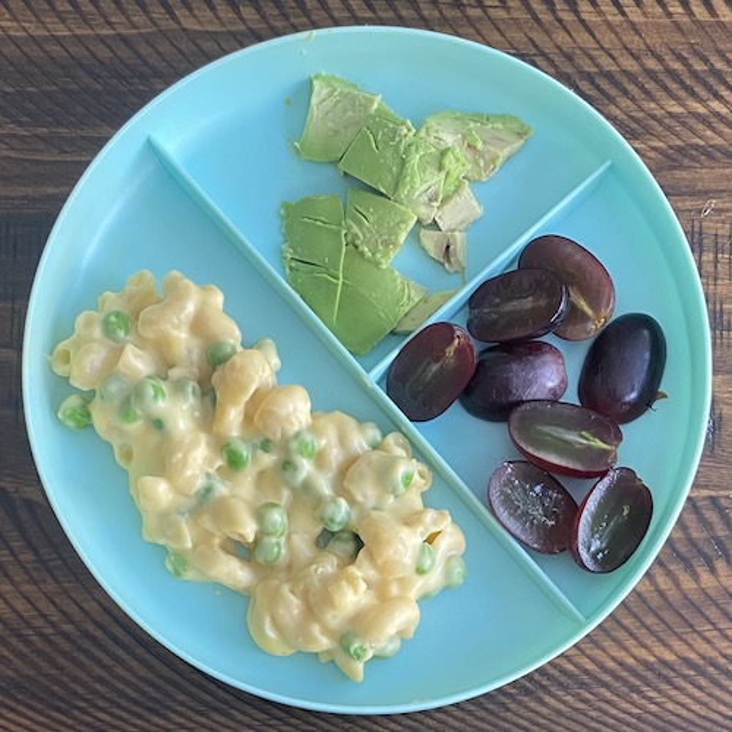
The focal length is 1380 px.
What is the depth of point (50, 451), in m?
0.391
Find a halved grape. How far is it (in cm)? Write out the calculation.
Location: (565, 438)
Endpoints: (508, 420), (617, 453)
Size in pixels = √((617 − 508)² + (453 − 420)²) = 114 px
Real size ≈ 3.2 cm
Depth = focal length × real size ÷ size in pixels = 1380 × 3.2 ÷ 114 = 38.7 cm
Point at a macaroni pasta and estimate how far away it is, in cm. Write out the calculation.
Location: (259, 476)
Endpoints: (84, 312), (415, 628)
Size in pixels = √((415 − 84)² + (628 − 312)²) = 458 px
Real size ≈ 12.5 cm
Depth = focal length × real size ÷ size in pixels = 1380 × 12.5 ÷ 458 = 37.7 cm
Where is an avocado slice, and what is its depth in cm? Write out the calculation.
Location: (476, 138)
Endpoints: (419, 129), (520, 145)
Size in pixels = √((520 − 419)² + (145 − 129)²) = 102 px
Real size ≈ 3.0 cm
Depth = focal length × real size ÷ size in pixels = 1380 × 3.0 ÷ 102 = 40.6 cm
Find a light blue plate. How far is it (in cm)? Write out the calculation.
Location: (234, 245)
Endpoints: (205, 69), (551, 655)
Size in pixels = √((551 − 205)² + (655 − 69)²) = 681 px
Real size ≈ 19.8 cm
Depth = focal length × real size ÷ size in pixels = 1380 × 19.8 ÷ 681 = 40.1 cm
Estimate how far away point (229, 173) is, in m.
0.408
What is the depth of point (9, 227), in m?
0.412
